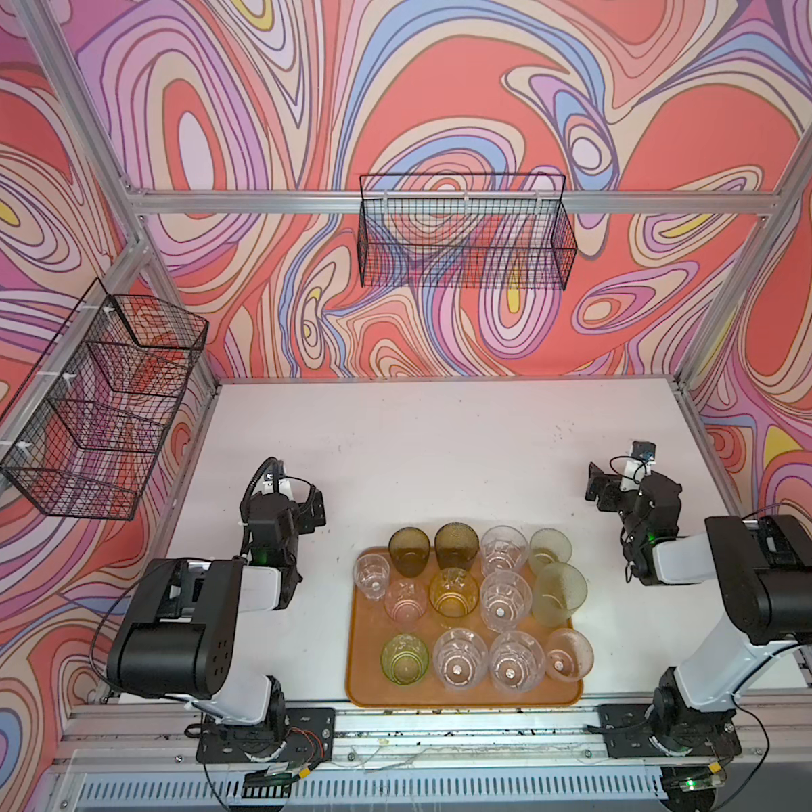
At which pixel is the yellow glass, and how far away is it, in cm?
(454, 593), 87.9 cm
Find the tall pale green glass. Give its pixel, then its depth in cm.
(559, 591), 87.6 cm
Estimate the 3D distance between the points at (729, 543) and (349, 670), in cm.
59.0
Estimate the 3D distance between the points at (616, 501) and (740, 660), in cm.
35.5
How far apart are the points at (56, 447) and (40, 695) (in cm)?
35.8
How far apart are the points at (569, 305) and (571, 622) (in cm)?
67.1
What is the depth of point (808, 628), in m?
0.486
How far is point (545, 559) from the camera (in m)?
0.928
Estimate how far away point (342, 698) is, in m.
0.789
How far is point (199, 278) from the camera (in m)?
1.035
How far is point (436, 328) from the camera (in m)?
1.162
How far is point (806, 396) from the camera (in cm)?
87.3
